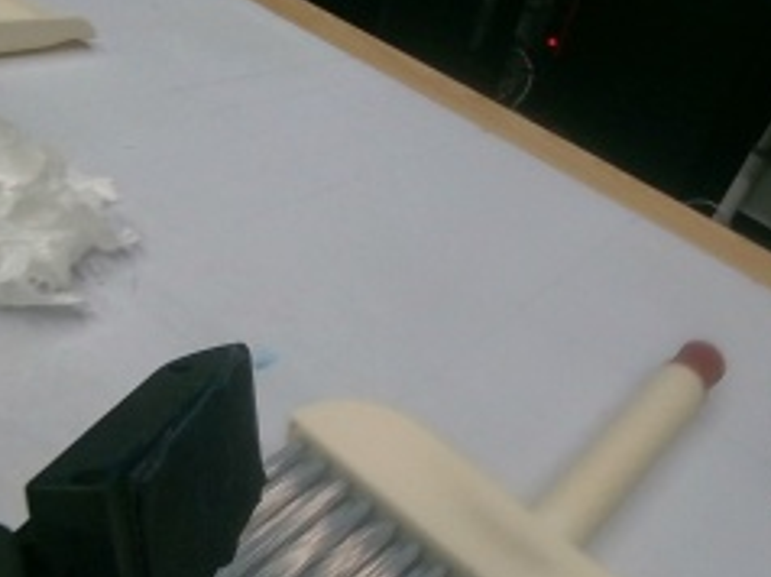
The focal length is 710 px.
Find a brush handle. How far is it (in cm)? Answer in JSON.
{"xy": [575, 510], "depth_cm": 24.6}
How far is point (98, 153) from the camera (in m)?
0.33
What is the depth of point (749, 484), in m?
0.29
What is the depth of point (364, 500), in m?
0.21
